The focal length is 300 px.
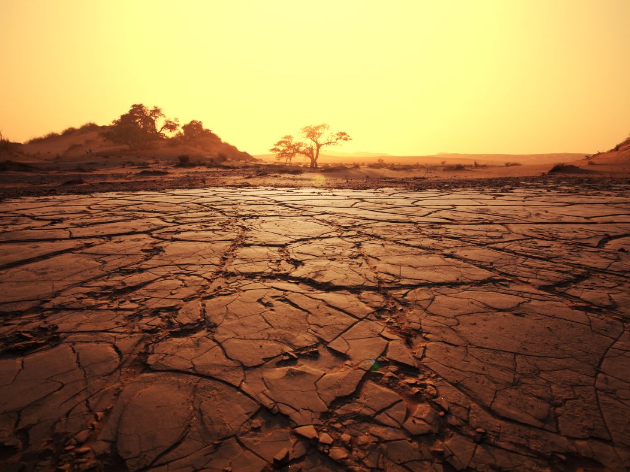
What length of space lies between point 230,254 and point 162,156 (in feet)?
70.7

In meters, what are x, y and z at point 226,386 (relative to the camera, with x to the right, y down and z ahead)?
(-0.37, 0.63, 1.27)

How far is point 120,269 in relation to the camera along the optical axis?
7.98ft

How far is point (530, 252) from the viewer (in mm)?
2656

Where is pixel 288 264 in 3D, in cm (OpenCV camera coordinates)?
(-22, 24, 252)

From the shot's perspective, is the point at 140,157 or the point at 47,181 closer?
the point at 47,181

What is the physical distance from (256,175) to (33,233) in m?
8.55

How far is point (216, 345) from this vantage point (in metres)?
1.51

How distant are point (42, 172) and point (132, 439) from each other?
560 inches

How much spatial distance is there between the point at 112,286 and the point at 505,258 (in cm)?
312

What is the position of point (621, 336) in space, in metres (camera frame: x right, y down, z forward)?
(1.57, 0.51, 1.46)

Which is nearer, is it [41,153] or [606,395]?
[606,395]

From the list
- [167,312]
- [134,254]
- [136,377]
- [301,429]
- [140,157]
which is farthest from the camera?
[140,157]

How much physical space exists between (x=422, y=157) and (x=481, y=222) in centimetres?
5593

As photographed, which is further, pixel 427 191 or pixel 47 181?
pixel 47 181

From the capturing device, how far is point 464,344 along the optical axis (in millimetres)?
1469

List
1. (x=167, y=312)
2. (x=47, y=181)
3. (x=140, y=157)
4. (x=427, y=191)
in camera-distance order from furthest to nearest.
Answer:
1. (x=140, y=157)
2. (x=47, y=181)
3. (x=427, y=191)
4. (x=167, y=312)

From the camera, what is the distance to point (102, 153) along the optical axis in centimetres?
2133

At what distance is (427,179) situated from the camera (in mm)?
10775

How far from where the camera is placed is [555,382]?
47.7 inches

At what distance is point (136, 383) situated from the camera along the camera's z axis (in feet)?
4.23

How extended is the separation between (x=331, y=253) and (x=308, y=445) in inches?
72.0

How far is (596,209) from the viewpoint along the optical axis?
4.25m
